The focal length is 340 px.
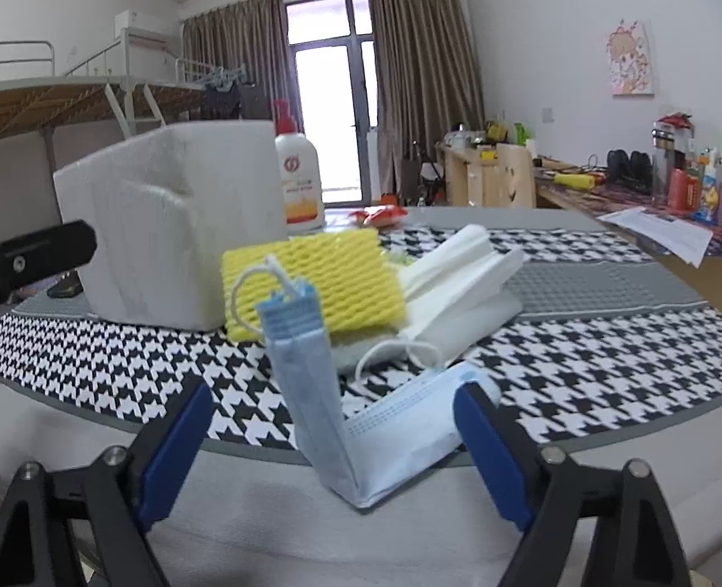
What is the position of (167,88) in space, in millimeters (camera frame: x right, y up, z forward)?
(-1419, 1553, 1932)

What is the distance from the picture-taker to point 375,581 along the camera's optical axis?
0.302ft

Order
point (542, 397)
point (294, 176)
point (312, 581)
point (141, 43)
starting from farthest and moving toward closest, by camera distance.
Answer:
1. point (141, 43)
2. point (294, 176)
3. point (542, 397)
4. point (312, 581)

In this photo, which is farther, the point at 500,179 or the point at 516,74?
the point at 516,74

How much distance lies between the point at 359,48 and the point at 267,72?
41.86 inches

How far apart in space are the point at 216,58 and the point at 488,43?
117.66 inches

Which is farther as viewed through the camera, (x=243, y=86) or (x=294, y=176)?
(x=243, y=86)

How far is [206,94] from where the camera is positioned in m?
2.387

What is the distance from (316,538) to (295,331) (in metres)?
0.086

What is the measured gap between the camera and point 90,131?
2.030 m

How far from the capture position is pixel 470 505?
12.0cm

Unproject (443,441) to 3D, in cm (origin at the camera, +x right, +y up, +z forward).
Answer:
(3.8, -6.6, 14.0)

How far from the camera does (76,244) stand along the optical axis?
0.317ft

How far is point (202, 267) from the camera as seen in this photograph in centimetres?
22.8

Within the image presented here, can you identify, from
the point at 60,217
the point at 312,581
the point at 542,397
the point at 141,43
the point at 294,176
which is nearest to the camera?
the point at 312,581

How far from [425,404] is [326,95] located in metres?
3.973

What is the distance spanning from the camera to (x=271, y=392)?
0.634 ft

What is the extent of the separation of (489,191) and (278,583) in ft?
5.703

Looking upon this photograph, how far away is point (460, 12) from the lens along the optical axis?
8.658ft

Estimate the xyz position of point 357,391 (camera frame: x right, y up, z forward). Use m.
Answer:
(-0.002, -0.056, 0.192)

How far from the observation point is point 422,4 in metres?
2.643

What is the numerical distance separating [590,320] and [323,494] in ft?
0.783
